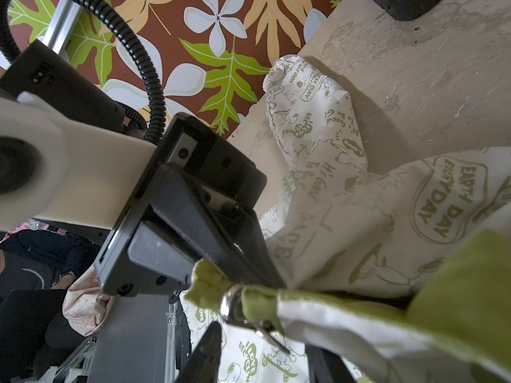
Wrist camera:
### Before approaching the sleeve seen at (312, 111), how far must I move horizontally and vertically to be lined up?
Approximately 8.6 centimetres to the right and 3.3 centimetres up.

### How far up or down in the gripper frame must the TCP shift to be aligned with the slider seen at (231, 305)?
Nudge it 2.4 centimetres up.

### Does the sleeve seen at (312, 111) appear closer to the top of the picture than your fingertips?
Yes.

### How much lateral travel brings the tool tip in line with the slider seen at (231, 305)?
Estimate: 1.0 centimetres to the left.

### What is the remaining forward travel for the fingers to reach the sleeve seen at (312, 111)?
About 37.2 centimetres.

